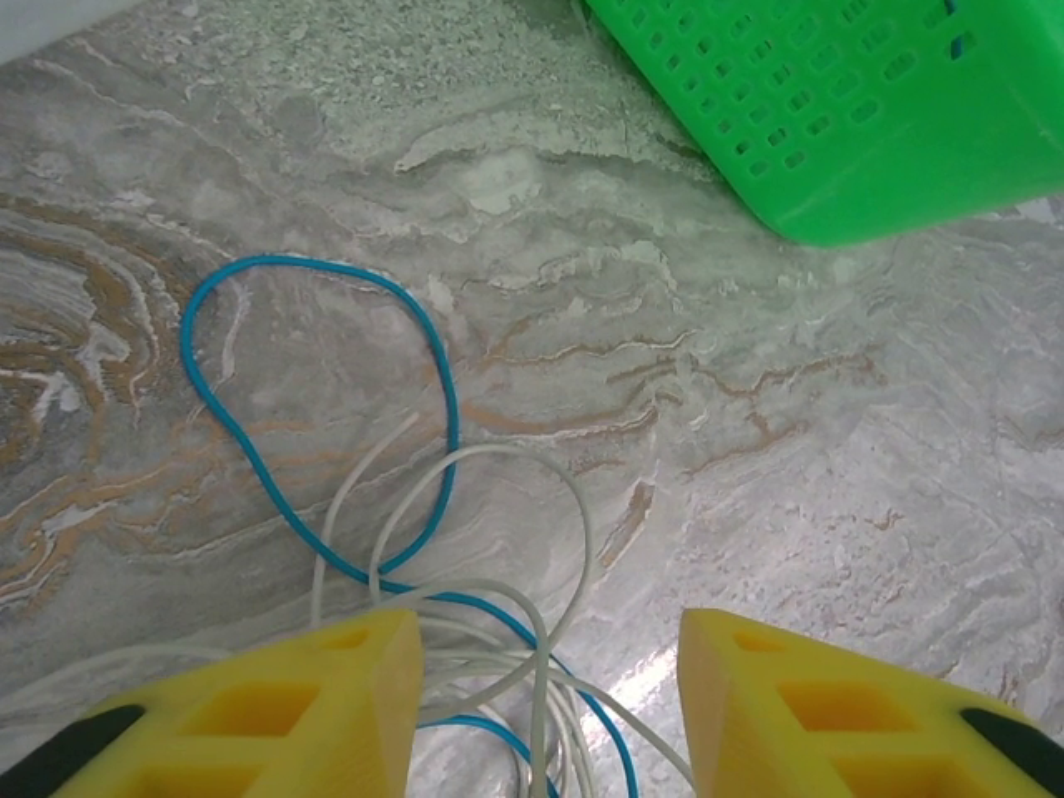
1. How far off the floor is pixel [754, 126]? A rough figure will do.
28 millimetres.
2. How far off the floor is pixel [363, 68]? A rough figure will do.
0 millimetres.
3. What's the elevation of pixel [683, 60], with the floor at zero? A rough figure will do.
23 millimetres.
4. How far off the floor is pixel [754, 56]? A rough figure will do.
42 millimetres.
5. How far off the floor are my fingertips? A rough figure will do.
52 millimetres.
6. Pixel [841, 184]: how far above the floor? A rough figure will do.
37 millimetres.
